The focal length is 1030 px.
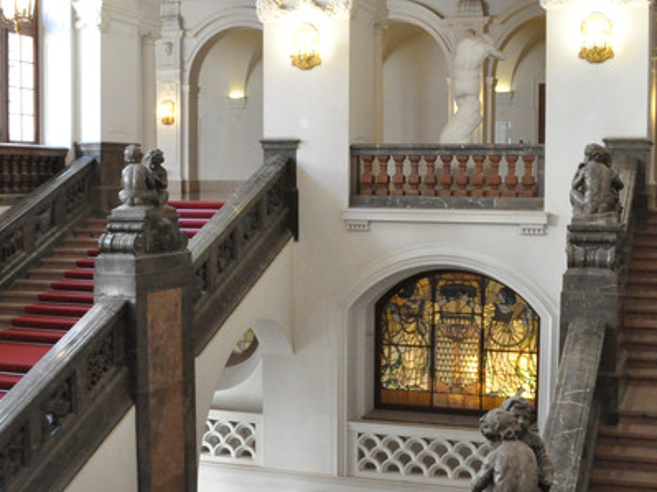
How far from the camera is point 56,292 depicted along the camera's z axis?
1142cm

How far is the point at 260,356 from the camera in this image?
42.2 feet

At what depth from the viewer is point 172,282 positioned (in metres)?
9.00

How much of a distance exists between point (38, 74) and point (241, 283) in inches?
181

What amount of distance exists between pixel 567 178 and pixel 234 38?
12.9m

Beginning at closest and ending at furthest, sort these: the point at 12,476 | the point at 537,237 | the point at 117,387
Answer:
the point at 12,476 → the point at 117,387 → the point at 537,237

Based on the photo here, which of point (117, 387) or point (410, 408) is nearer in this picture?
point (117, 387)

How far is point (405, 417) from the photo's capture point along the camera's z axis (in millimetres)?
12694

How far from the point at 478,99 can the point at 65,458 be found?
7.20 m

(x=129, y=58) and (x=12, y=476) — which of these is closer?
(x=12, y=476)

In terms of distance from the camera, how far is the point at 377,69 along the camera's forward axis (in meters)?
13.2

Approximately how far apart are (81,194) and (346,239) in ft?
11.5

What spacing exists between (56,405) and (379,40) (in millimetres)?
7387

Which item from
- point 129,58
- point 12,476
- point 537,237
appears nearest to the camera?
point 12,476

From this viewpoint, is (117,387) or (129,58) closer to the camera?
(117,387)

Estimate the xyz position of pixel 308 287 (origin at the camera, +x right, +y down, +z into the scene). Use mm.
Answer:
(-238, 502, 12500)

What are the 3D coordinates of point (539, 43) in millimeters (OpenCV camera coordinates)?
(4389, -4211, 21442)

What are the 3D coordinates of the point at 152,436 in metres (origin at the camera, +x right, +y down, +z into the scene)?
(-1.50, 1.63, 8.76)

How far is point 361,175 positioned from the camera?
12.4m

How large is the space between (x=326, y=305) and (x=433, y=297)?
1.44m

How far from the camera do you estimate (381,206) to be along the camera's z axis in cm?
1218

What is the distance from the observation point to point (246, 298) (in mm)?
11052

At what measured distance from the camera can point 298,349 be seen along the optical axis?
12.6 meters
